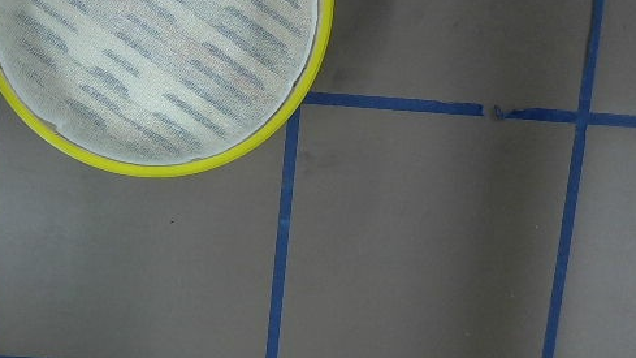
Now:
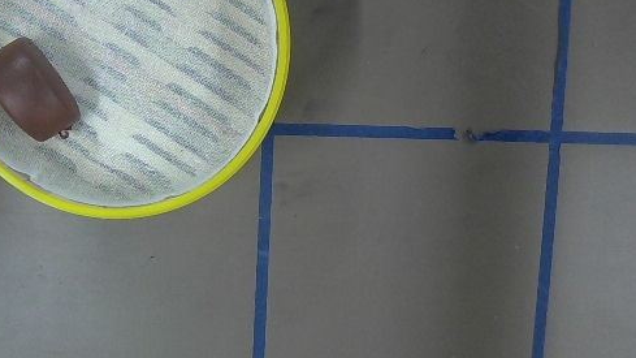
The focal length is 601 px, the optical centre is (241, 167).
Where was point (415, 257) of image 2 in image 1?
[436, 232]
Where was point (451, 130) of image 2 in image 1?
[479, 107]
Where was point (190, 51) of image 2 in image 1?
[228, 11]
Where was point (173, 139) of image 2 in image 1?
[204, 100]
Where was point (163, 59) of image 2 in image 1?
[199, 17]
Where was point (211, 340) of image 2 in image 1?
[227, 307]
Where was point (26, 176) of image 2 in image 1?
[53, 127]
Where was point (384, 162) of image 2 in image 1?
[410, 135]
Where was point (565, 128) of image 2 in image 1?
[592, 109]
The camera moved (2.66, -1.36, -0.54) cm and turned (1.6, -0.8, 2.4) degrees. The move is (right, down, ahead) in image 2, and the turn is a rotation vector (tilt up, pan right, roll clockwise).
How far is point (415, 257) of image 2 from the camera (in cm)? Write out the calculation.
Same point in image 1: (436, 232)
Lens distortion: small
With the camera's turn undone = (436, 232) rotated by (-1.6, 0.8, -2.4) degrees = (449, 241)
Parallax in x = 449 − 415 = 34 px
Pixels from centre = 449 − 241 = 208 px
Depth = (focal length × move right − pixels from centre × move ahead) ÷ parallax = (601 × 2.66 − 208 × (-0.54)) ÷ 34 = (1598.66 − (-112.32)) ÷ 34 = 1710.98 ÷ 34 = 50.3 cm
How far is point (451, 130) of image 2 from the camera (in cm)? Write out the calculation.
Same point in image 1: (479, 107)
Lens distortion: small
With the camera's turn undone = (479, 107) rotated by (-1.6, 0.8, -2.4) degrees = (486, 114)
Parallax in x = 486 − 451 = 35 px
Pixels from centre = 486 − 241 = 245 px
Depth = (focal length × move right − pixels from centre × move ahead) ÷ parallax = (601 × 2.66 − 245 × (-0.54)) ÷ 35 = (1598.66 − (-132.3)) ÷ 35 = 1730.96 ÷ 35 = 49.5 cm
